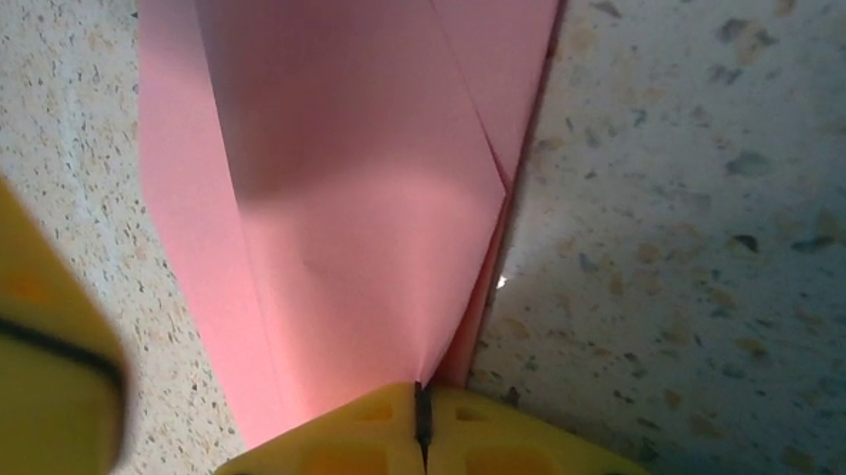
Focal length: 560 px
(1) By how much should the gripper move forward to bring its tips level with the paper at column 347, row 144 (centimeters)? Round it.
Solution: around 1 centimeter
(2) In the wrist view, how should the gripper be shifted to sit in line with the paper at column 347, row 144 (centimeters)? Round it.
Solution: left 1 centimeter / up 4 centimeters
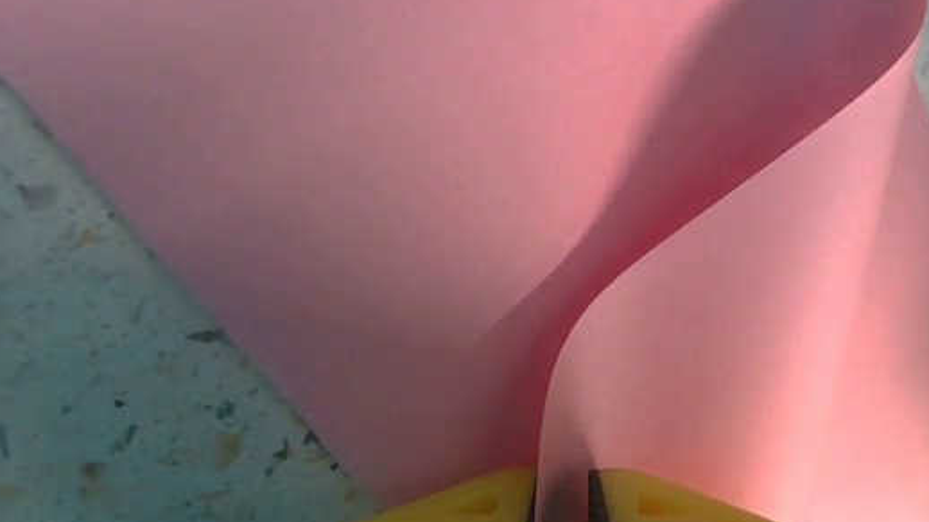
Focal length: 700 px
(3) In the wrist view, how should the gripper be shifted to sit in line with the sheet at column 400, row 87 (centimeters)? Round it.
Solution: left 2 centimeters / up 5 centimeters
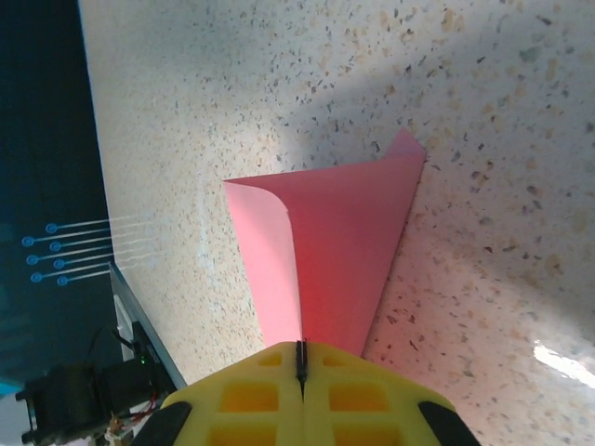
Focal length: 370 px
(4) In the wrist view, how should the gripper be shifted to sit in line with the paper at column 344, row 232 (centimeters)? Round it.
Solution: right 1 centimeter / up 2 centimeters
